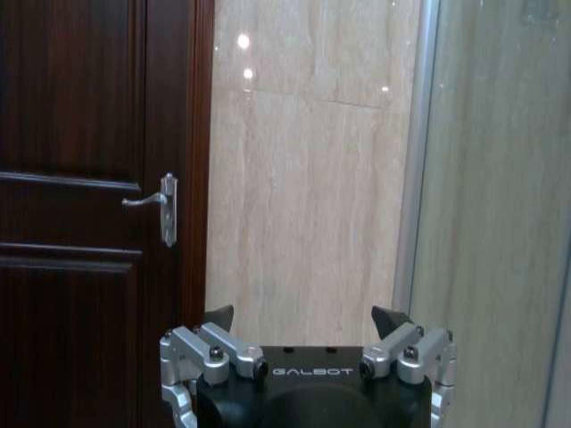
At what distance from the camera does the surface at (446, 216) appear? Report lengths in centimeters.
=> The surface at (446, 216) sits about 76.5 centimeters away.
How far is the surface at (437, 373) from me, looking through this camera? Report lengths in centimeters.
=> Maybe 15.6 centimeters.
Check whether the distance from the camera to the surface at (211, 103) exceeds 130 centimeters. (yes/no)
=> no
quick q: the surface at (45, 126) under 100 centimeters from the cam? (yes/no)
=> yes
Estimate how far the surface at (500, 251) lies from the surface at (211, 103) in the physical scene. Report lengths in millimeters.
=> I'd say 824 millimeters.
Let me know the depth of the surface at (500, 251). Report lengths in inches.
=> Approximately 30.9 inches.
